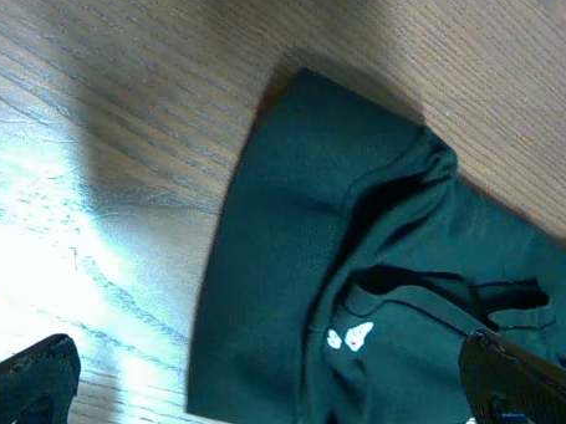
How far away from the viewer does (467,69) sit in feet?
0.74

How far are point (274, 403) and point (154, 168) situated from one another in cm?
13.6

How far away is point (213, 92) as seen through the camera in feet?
0.60

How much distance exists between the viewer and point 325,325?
0.22 metres

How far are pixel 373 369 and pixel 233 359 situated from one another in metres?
0.08

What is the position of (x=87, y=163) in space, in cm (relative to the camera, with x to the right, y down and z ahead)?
(-8.4, -2.1, 17.0)

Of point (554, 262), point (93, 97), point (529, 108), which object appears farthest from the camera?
point (554, 262)

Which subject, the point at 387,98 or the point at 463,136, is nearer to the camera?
the point at 387,98

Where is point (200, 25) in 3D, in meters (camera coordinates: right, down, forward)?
(-0.036, -0.081, 0.174)

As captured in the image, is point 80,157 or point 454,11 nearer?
point 80,157

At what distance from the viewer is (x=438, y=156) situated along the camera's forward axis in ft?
0.70

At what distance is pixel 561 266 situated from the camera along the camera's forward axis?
27.5 centimetres

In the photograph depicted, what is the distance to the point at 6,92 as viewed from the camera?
0.506 feet

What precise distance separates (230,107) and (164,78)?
1.24 inches

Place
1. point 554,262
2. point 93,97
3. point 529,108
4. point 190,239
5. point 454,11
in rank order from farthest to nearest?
point 554,262
point 529,108
point 454,11
point 190,239
point 93,97

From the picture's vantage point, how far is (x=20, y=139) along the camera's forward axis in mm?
160

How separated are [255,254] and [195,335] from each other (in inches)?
2.02

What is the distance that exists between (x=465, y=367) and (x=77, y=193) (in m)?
0.16

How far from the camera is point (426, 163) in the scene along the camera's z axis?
21.4cm

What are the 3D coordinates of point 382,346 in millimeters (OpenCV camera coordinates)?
(56, 76, 231)

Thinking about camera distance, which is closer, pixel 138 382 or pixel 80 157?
pixel 80 157

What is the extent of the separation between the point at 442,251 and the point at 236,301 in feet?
0.40

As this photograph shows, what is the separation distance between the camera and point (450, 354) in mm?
241
